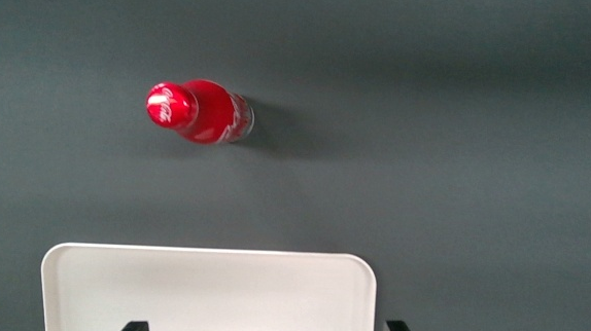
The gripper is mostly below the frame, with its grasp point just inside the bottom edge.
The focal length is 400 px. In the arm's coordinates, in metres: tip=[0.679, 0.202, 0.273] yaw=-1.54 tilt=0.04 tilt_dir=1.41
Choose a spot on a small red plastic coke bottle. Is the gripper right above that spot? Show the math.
Small red plastic coke bottle: at (199, 109)
Where the gripper would land: (290, 208)
Gap right in the picture ~ -0.054 m
Gap up in the picture ~ 0.097 m
Picture right, in the arm's axes = (cos(yaw), sin(yaw)) = (cos(-1.54), sin(-1.54)) = (0.031, -1.000)
Picture up, in the arm's axes = (-sin(yaw), cos(yaw)) = (1.000, 0.031)
Move = gap right * picture right + gap up * picture up = -0.054 * (0.031, -1.000) + 0.097 * (1.000, 0.031) = (0.095, 0.057) m
Goal = tip + move = (0.679, 0.202) + (0.095, 0.057) = (0.774, 0.259) m
Distance to move = sqrt(0.095**2 + 0.057**2) = 0.111 m
Lined up (within 0.02 m)? 0.111 >= 0.02, so no
